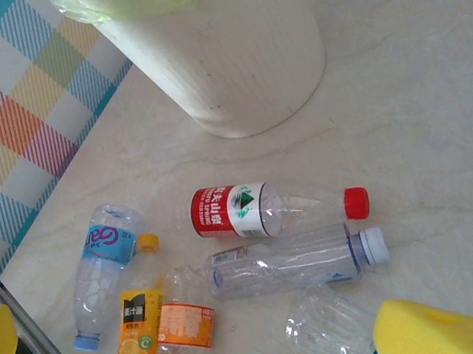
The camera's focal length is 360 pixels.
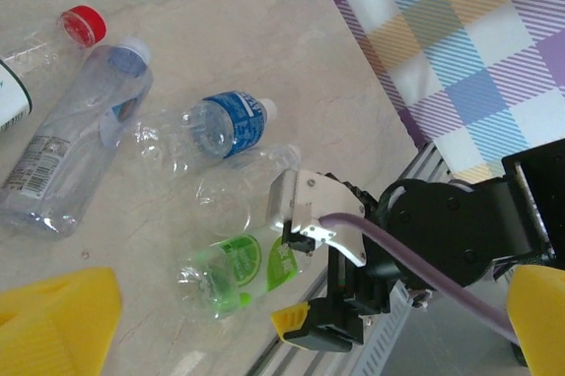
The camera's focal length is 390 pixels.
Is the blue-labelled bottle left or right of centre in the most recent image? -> left
